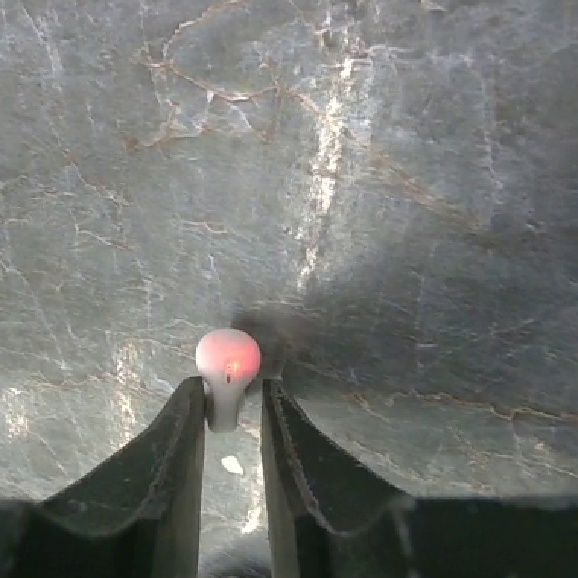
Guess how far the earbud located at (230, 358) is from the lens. Somewhere near 14.5 cm.
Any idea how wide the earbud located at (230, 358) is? Approximately 1.2 cm.
